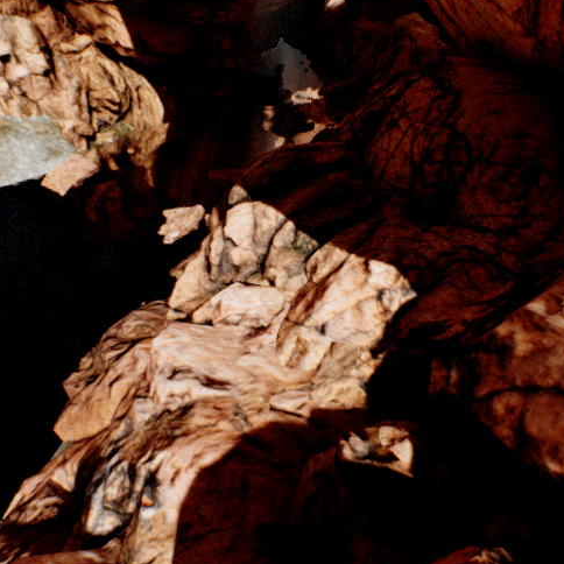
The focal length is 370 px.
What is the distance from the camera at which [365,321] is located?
745 centimetres

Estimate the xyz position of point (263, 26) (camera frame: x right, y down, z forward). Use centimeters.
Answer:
(-224, -3437, 4963)

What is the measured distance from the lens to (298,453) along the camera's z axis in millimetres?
5775

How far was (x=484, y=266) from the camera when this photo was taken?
6.65 meters

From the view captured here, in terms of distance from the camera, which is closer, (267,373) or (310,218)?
(267,373)

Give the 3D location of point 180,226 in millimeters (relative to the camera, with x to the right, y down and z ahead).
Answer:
(-4708, -2625, 18027)

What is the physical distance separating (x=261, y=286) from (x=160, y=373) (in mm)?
3759

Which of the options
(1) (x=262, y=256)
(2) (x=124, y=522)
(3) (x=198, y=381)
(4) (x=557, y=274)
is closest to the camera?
(4) (x=557, y=274)

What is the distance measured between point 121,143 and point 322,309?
73.0 ft

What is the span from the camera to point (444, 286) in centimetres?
676

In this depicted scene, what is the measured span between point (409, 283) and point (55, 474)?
31.4ft

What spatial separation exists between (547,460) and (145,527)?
4612mm

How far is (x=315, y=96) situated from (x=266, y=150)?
1611 centimetres

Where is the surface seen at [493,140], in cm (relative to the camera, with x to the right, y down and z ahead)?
(474, -317, 785)

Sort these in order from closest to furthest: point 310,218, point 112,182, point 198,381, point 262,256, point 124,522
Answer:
1. point 124,522
2. point 198,381
3. point 310,218
4. point 262,256
5. point 112,182

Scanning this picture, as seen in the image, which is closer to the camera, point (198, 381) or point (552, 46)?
point (198, 381)

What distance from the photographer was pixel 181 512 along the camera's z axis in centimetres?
493

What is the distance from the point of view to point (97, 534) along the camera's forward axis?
5.78m

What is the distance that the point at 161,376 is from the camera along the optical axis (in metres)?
7.04

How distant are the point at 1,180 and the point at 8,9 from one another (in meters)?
9.30

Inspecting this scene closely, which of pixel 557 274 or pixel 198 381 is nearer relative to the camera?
pixel 557 274

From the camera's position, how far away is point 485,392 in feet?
14.3

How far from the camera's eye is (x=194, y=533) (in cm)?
473
